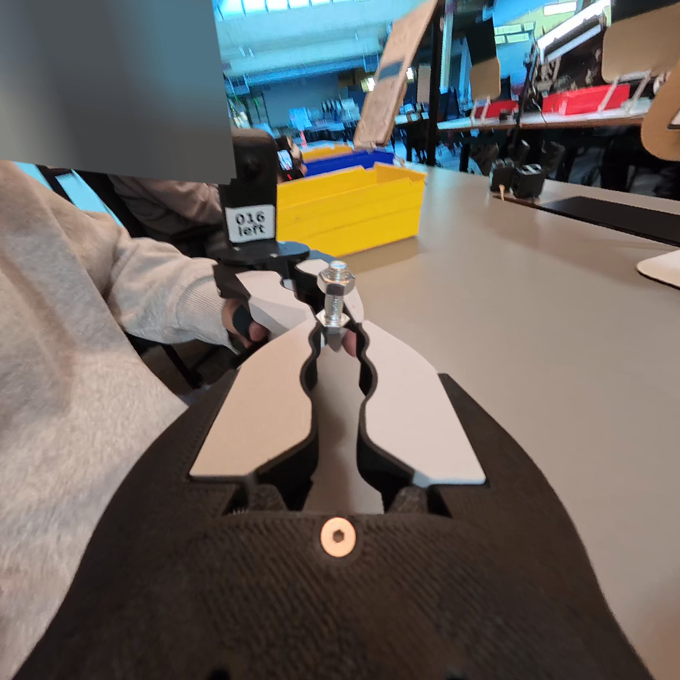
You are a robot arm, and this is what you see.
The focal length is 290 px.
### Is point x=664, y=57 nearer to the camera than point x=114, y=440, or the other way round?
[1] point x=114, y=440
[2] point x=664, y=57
1

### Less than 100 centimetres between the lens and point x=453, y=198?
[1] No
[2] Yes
2

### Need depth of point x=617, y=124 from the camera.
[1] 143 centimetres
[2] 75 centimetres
1

